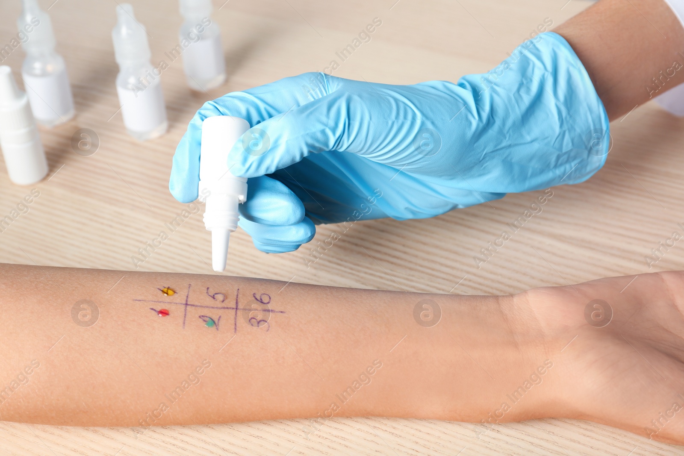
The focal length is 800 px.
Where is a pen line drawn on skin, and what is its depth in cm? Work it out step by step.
Position in the image: (216, 322)
Edges: (134, 300), (284, 312)
Apparent size = sqrt((284 - 134)^2 + (312 - 300)^2) = 150 px
Physical size ≈ 6.5 cm
Distance from the camera = focal length * physical size / apparent size = 800 * 6.5 / 150 = 34.7 cm
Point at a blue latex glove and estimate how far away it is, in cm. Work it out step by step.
Position in the image: (405, 141)
Edges: (172, 179), (603, 110)
Apparent size = sqrt((603 - 172)^2 + (179 - 110)^2) = 436 px
Physical size ≈ 20.8 cm
Distance from the camera = focal length * physical size / apparent size = 800 * 20.8 / 436 = 38.2 cm
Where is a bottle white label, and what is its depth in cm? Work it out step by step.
Position in the image: (49, 95)
Edges: (24, 72), (66, 119)
Apparent size = sqrt((66 - 24)^2 + (119 - 72)^2) = 63 px
Physical size ≈ 3.6 cm
Distance from the camera = focal length * physical size / apparent size = 800 * 3.6 / 63 = 45.7 cm
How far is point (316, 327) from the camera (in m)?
0.34
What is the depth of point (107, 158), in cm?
44.5
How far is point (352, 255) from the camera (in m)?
0.40
